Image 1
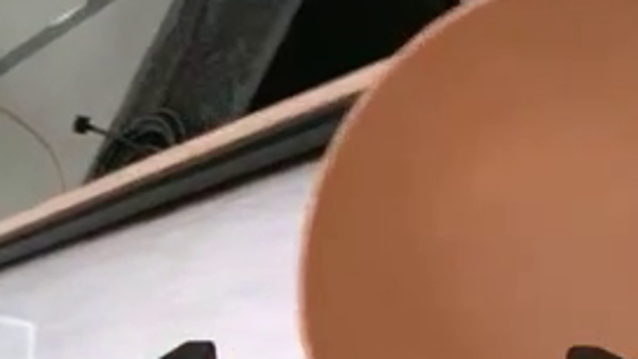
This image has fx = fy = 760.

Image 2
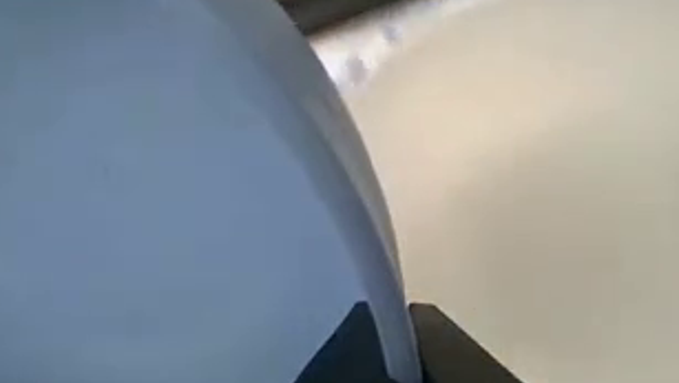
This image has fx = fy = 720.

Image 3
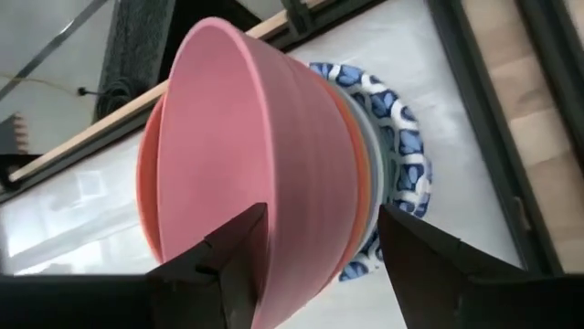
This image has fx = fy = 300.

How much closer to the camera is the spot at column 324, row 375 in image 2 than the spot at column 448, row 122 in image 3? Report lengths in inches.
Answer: 7
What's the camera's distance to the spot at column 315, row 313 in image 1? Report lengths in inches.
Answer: 10
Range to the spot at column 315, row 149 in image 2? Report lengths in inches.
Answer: 3
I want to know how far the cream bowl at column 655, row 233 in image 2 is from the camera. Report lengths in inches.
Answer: 10
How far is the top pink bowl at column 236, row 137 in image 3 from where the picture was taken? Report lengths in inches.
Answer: 8
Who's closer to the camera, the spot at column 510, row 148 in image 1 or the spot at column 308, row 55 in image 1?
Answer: spot at column 510, row 148 in image 1
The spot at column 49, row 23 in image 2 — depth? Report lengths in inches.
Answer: 5
